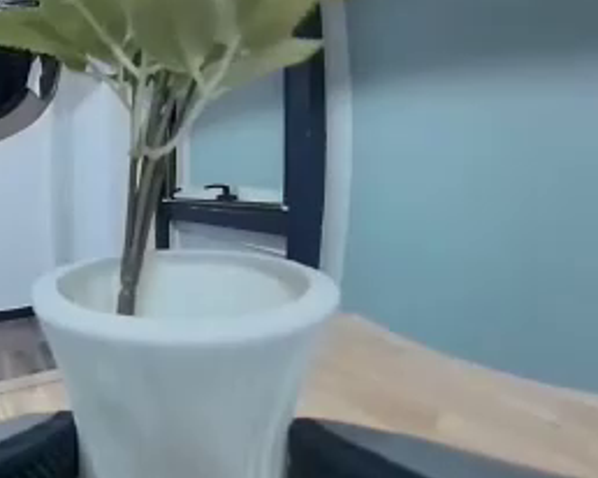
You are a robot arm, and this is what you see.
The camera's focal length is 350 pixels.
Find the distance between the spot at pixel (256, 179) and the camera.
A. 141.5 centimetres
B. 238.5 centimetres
A
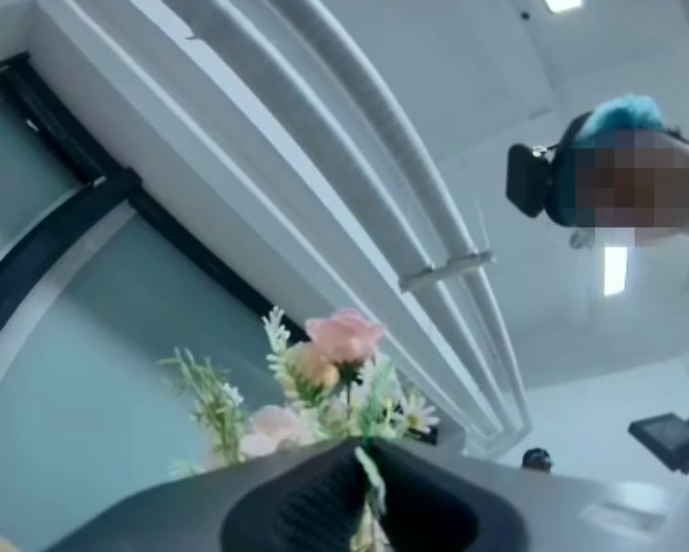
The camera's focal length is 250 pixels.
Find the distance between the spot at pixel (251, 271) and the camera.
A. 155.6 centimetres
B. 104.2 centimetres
B
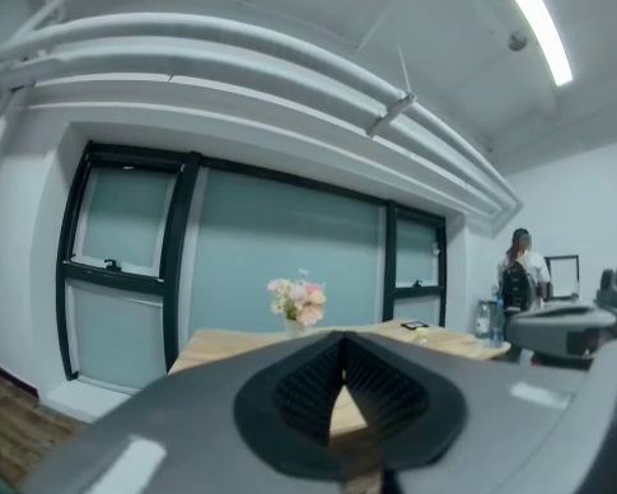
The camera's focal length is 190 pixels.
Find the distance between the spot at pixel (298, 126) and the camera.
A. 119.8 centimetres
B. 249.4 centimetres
A
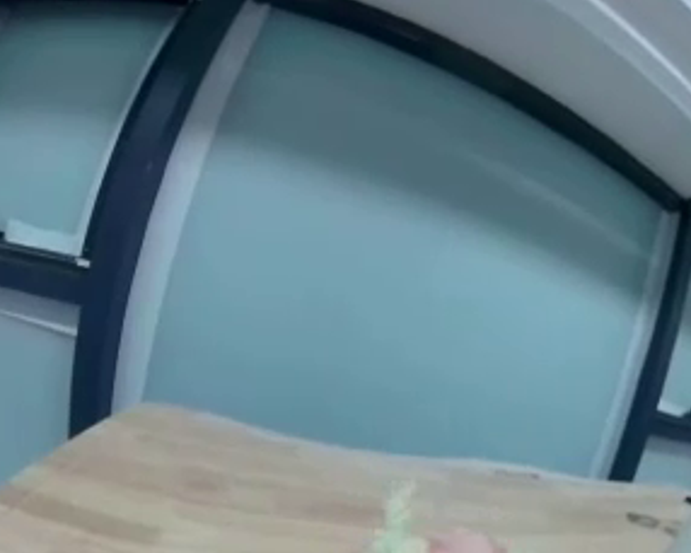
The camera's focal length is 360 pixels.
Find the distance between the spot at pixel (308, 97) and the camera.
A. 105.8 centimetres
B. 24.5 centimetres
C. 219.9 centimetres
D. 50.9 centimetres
A
